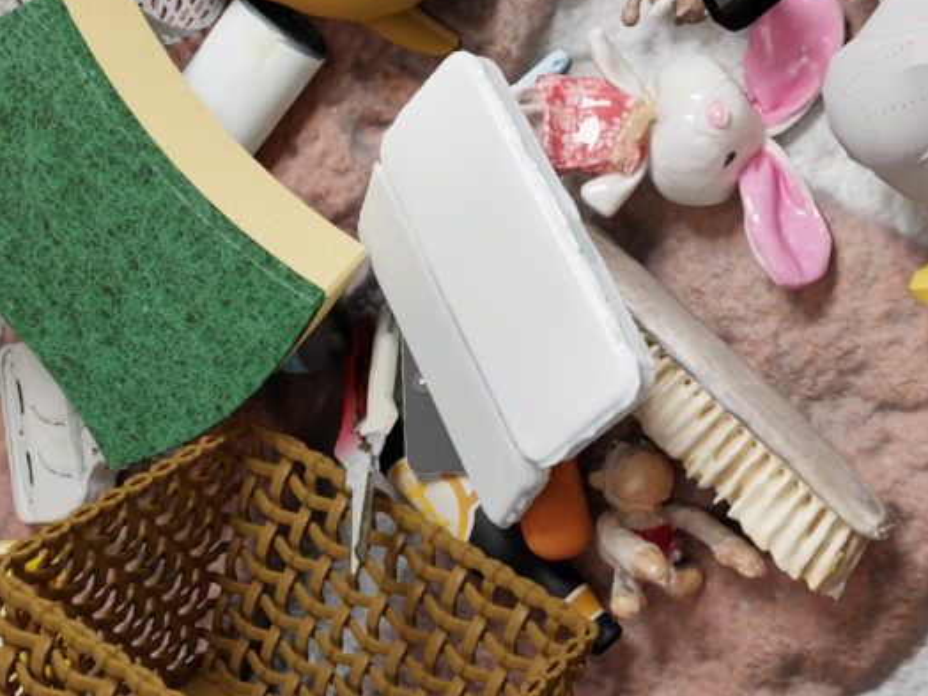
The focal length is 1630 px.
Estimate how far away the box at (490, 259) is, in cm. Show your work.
Edges: (408, 99), (583, 449)
True size ≈ 20.4 cm
Apparent size = √((583 - 408)² + (449 - 99)²) = 391 px
Distance = focal length · true size / apparent size = 1630 · 20.4 / 391 = 85.0 cm
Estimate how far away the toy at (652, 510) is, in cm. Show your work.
Edges: (637, 441), (685, 598)
True size ≈ 9.1 cm
Apparent size = √((685 - 637)² + (598 - 441)²) = 164 px
Distance = focal length · true size / apparent size = 1630 · 9.1 / 164 = 90.4 cm
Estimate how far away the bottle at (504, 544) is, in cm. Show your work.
Edges: (397, 457), (619, 638)
True size ≈ 16.5 cm
Apparent size = √((619 - 397)² + (638 - 457)²) = 286 px
Distance = focal length · true size / apparent size = 1630 · 16.5 / 286 = 94.0 cm
